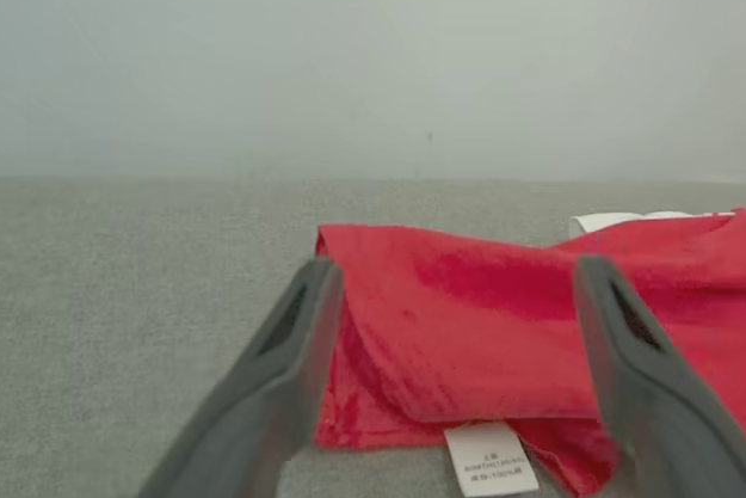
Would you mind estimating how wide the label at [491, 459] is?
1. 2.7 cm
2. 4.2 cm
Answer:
1.
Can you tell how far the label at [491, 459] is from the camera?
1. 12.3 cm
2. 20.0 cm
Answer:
2.
